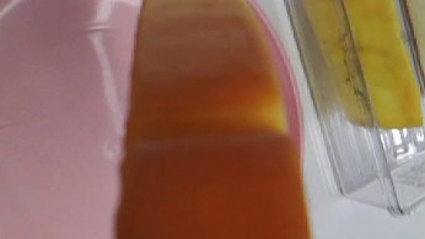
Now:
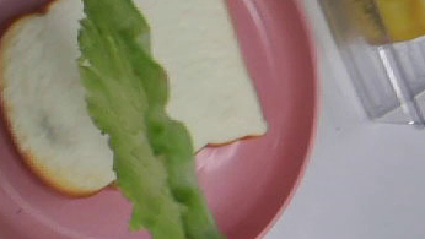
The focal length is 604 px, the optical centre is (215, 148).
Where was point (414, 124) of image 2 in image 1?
[389, 209]
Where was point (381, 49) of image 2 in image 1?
[365, 130]
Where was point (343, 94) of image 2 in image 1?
[318, 167]
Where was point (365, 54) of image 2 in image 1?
[345, 130]
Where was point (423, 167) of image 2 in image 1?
out of view
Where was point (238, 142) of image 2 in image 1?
hidden
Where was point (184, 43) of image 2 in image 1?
hidden
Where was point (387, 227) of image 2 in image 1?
out of view
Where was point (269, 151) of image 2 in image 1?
hidden
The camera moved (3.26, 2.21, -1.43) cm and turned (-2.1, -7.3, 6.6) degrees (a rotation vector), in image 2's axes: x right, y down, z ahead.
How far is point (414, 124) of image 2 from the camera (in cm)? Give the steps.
In image 1: (389, 209)
Lens distortion: small
Corrected for the turn = (389, 209) rotated by (2.1, 7.3, -6.6) degrees = (480, 163)
Shift in x = 480 - 414 = 66 px
Pixels from centre = 480 - 215 = 265 px
Depth = (focal length · move right - pixels from centre · move ahead) / shift = (604 · 3.26 - 265 · (-1.43)) / 66 = (1969.04 - (-378.95)) / 66 = 2347.99 / 66 = 35.6 cm
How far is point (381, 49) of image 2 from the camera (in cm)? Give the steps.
In image 1: (365, 130)
Lens distortion: small
Corrected for the turn = (365, 130) rotated by (2.1, 7.3, -6.6) degrees = (446, 84)
Shift in x = 446 - 381 = 65 px
Pixels from centre = 446 - 215 = 231 px
Depth = (focal length · move right - pixels from centre · move ahead) / shift = (604 · 3.26 - 231 · (-1.43)) / 65 = (1969.04 - (-330.33)) / 65 = 2299.37 / 65 = 35.4 cm
